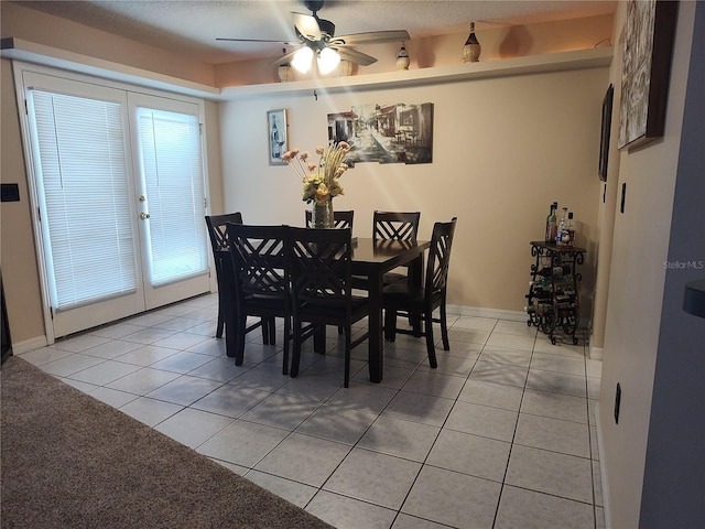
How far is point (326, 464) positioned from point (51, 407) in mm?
1712

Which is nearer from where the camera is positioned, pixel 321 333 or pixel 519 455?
pixel 519 455

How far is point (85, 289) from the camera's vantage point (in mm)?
3875

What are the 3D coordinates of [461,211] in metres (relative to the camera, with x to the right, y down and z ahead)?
(1.03, -0.51, 4.24)

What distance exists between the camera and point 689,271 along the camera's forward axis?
0.93m

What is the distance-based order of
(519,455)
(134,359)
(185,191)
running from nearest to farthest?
(519,455) < (134,359) < (185,191)

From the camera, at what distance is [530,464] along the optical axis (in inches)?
79.3

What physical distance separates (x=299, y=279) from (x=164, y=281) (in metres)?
2.48

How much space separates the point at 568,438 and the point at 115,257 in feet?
12.7

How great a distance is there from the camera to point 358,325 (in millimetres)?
3990

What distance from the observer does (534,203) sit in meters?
3.97

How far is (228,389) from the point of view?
278 cm

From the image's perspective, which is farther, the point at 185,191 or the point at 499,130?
the point at 185,191

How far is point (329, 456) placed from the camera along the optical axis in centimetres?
209

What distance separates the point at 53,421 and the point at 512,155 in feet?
12.7

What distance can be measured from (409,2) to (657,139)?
2687mm

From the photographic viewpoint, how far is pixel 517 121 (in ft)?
12.9

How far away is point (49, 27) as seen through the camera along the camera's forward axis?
11.7 feet

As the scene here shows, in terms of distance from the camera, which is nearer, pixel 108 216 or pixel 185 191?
pixel 108 216

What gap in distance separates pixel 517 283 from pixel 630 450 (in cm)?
290

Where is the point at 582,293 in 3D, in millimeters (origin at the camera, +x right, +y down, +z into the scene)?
(1979, 252, 3855)

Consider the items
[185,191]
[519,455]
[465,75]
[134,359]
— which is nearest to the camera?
[519,455]

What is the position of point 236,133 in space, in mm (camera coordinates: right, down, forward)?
(-1348, -1515, 5191)
